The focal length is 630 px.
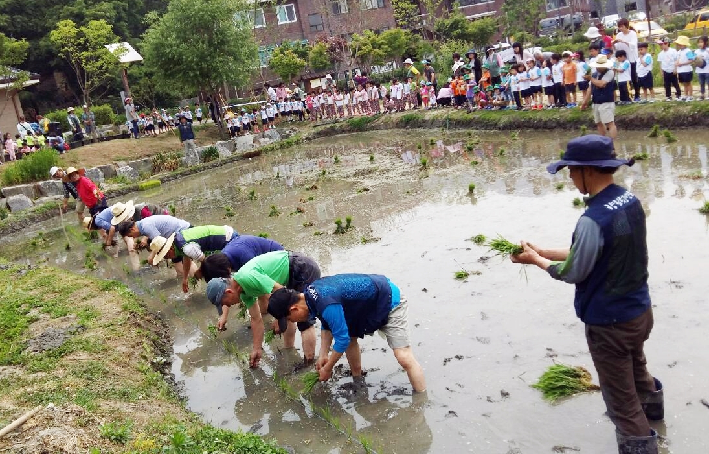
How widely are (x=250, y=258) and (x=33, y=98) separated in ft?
129

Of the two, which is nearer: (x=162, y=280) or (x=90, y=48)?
(x=162, y=280)

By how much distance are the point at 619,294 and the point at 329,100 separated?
27385 millimetres

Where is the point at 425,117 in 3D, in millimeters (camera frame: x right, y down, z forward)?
(2613, -4002, 23203)

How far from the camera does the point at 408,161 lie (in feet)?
55.6

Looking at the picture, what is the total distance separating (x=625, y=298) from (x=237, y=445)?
9.53 feet

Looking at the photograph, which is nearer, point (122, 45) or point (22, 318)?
point (22, 318)

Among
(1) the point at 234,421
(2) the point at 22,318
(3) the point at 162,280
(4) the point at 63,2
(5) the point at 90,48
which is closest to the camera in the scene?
(1) the point at 234,421

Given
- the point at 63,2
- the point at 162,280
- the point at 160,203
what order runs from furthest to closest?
1. the point at 63,2
2. the point at 160,203
3. the point at 162,280

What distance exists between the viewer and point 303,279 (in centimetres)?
667

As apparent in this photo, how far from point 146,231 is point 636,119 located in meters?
11.1

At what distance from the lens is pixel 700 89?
14.8m

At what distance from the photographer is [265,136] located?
2903 cm

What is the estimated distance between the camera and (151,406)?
19.4 ft

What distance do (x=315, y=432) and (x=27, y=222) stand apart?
16694 mm

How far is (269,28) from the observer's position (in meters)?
44.2

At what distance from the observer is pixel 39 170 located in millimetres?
22047

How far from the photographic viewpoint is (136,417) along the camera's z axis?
5.54m

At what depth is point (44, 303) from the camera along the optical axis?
9.16m

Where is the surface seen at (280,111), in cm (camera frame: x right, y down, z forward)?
(-377, -590, 3228)

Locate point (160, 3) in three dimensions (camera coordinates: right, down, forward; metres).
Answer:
(-14.64, -16.87, 47.84)

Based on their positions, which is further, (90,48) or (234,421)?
(90,48)

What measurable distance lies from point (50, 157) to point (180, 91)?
11.3 metres
